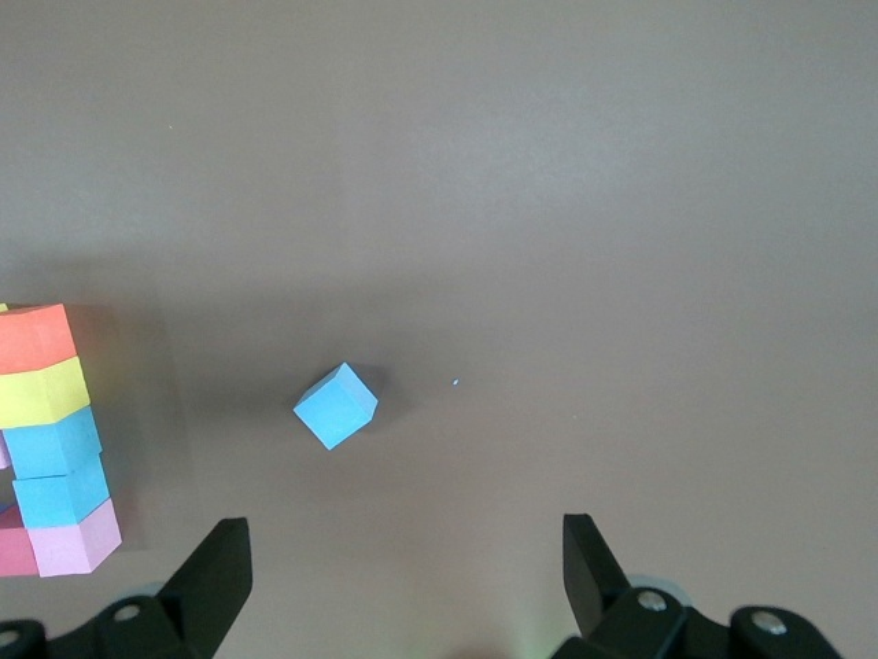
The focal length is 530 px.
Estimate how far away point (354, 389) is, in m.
0.58
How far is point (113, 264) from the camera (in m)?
0.59
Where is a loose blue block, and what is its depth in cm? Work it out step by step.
Location: (336, 404)
Edges: (310, 429), (364, 385)
Size in pixels = √((364 − 310)² + (429 − 385)²) = 70 px
Physical size ≈ 7.5 cm
Distance from the camera = focal length × physical size ÷ size in pixels = 530 × 7.5 ÷ 70 = 56.8 cm
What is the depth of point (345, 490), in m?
0.65
